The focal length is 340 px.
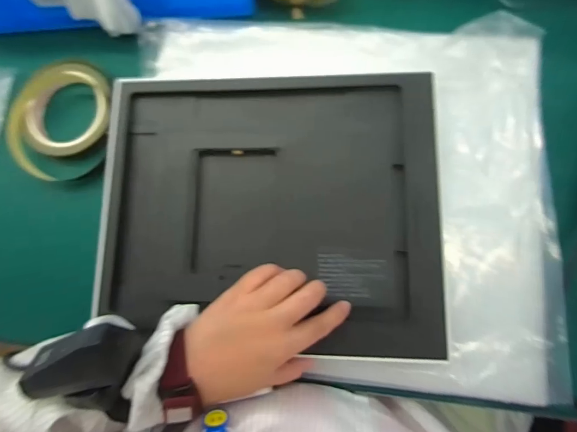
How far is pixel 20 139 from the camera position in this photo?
33.8 centimetres

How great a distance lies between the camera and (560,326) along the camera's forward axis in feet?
0.927

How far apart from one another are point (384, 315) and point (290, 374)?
90 mm

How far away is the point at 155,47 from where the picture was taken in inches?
13.37

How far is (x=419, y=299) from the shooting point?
0.282 m

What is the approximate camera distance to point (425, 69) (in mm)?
308

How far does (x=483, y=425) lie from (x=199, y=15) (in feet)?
1.940

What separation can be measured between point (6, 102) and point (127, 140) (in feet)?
0.503

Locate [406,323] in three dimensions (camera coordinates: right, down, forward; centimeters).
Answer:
(9.5, 8.7, 28.0)

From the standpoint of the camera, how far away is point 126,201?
315mm

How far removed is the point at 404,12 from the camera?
0.329 metres

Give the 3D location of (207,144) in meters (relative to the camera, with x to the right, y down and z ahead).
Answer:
(-0.075, -0.066, 0.316)

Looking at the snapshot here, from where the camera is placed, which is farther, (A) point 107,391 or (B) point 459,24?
(B) point 459,24

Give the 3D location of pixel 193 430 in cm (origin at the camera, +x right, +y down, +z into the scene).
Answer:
(-6.7, 15.1, 24.4)

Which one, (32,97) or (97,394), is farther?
(32,97)

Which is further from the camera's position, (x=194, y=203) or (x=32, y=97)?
(x=32, y=97)

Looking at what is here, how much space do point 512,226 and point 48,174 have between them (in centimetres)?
43.8

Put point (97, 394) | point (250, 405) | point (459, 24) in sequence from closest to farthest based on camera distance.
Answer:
point (97, 394) → point (250, 405) → point (459, 24)

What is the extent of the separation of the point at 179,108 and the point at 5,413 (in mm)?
269

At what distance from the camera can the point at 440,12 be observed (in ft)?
1.043

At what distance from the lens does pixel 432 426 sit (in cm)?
28.1

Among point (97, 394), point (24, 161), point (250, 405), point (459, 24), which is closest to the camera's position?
point (97, 394)

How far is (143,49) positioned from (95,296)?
0.793 feet
